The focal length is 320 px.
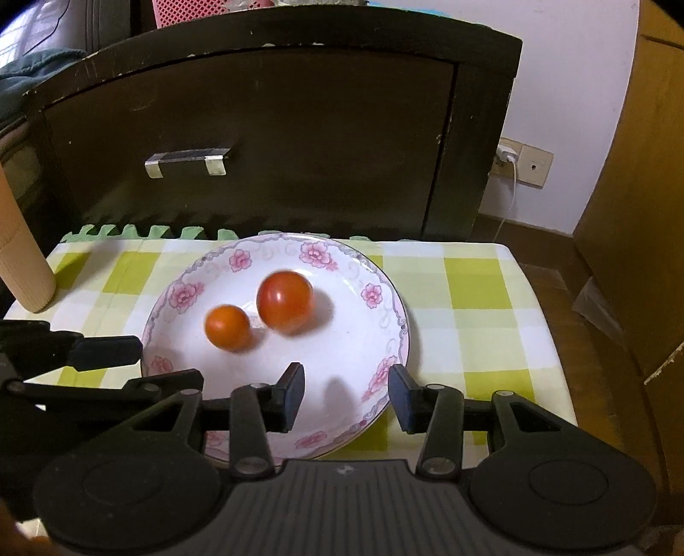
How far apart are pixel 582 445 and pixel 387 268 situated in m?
0.234

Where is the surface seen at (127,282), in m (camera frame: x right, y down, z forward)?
(-0.218, -0.015, 0.267)

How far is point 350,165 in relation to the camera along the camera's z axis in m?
0.258

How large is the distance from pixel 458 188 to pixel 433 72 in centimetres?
10.7

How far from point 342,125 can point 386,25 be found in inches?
3.65

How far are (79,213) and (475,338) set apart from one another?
497mm

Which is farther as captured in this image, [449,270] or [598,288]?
[598,288]

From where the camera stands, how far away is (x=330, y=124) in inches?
9.18

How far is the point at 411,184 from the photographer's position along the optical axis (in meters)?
0.265

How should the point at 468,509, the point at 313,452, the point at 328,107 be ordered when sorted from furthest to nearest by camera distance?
the point at 328,107, the point at 313,452, the point at 468,509

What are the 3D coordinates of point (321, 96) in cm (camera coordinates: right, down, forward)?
(-1.8, -15.8, 21.5)

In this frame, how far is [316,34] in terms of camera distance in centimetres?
17.5

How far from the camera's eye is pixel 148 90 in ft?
0.674

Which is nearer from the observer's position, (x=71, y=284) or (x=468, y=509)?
(x=468, y=509)

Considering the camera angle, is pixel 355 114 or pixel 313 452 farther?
pixel 355 114

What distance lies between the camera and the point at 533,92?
47.5cm

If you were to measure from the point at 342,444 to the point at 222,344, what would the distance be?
0.338ft

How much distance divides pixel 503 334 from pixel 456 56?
22.1 centimetres

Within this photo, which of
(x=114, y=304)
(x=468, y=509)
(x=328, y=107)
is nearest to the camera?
(x=468, y=509)

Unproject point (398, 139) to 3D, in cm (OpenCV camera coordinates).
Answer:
(4.4, -12.9, 23.6)

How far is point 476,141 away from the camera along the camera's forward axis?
0.224 m

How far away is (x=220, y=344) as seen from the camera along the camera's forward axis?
0.654ft

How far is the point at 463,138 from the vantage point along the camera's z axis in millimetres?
225
